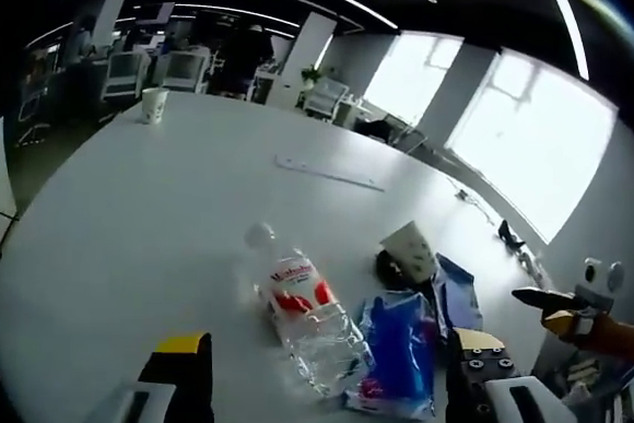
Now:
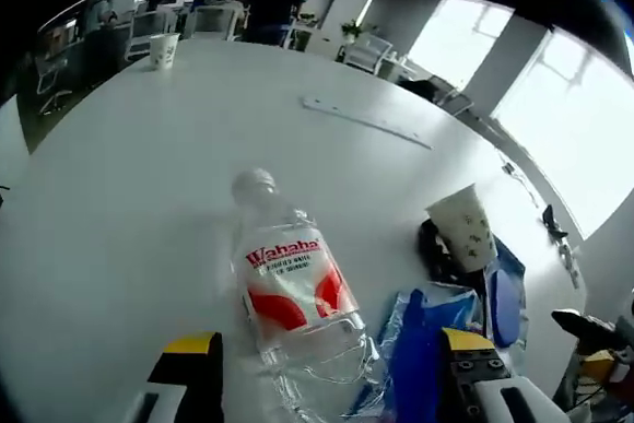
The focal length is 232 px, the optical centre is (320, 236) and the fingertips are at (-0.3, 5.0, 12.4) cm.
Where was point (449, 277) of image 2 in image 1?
[403, 288]
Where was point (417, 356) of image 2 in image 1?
[386, 341]
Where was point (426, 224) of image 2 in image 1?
[382, 253]
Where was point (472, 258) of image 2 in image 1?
[419, 272]
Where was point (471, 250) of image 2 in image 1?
[417, 267]
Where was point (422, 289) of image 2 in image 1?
[382, 296]
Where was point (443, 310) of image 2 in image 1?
[399, 309]
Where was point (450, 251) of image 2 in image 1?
[401, 270]
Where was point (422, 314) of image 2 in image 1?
[385, 313]
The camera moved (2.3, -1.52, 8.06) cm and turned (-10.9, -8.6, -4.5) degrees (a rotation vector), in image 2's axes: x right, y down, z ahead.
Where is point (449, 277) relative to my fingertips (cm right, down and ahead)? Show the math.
In image 1: (403, 288)
Lens distortion: significant, but it mostly cancels in the depth
With the camera's turn undone = (403, 288) rotated by (10.9, 8.6, 4.5) degrees = (439, 253)
Disparity in y = 253 − 277 = -24 px
Pixels from centre = 253 − 236 = 17 px
Depth = (focal length × move down − pixels from centre × move ahead) / disparity = (232 × (-1.52) − 17 × 8.06) / (-24) = (-352.64 − 137.02) / (-24) = -489.66 / (-24) = 20.4 cm
Right of the camera ≈ 12.9 cm
Down from the camera ≈ 4.0 cm
From the fingertips = (right, down, depth) − fingertips = (12.9, 4.0, 20.4) − (-0.3, 5.0, 12.4) = (13.2, -1.0, 8.0) cm
Between the fingers? no
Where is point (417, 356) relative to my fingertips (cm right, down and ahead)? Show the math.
In image 1: (386, 341)
Lens distortion: too large to triangulate
Estimated depth ≈ 14.0 cm
Right of the camera ≈ 6.9 cm
Down from the camera ≈ 8.6 cm
From the fingertips = (right, down, depth) − fingertips = (6.9, 8.6, 14.0) − (-0.3, 5.0, 12.4) = (7.2, 3.6, 1.6) cm
Between the fingers? no
